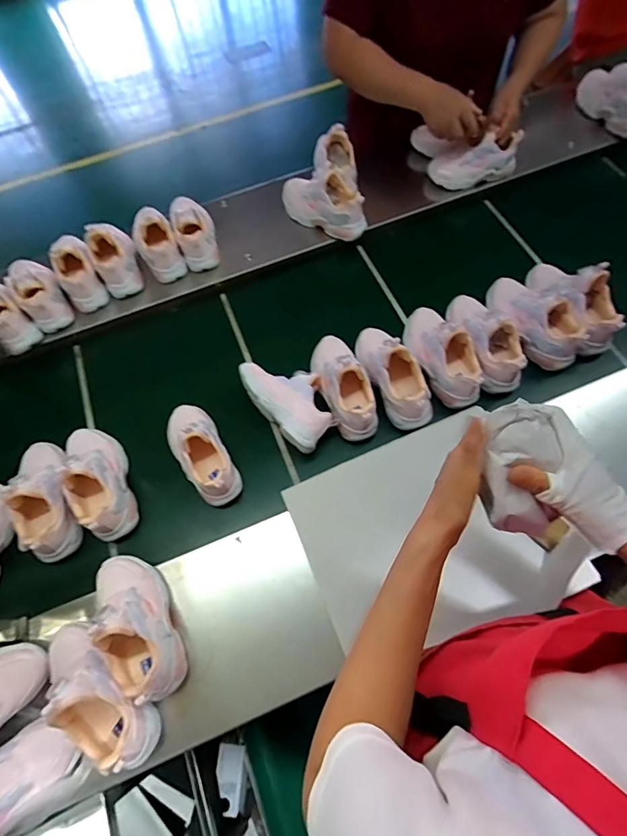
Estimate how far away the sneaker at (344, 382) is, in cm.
72.4
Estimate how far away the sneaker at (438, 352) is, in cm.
74.1
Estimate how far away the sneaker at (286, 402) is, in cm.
73.3
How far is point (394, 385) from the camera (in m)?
0.686
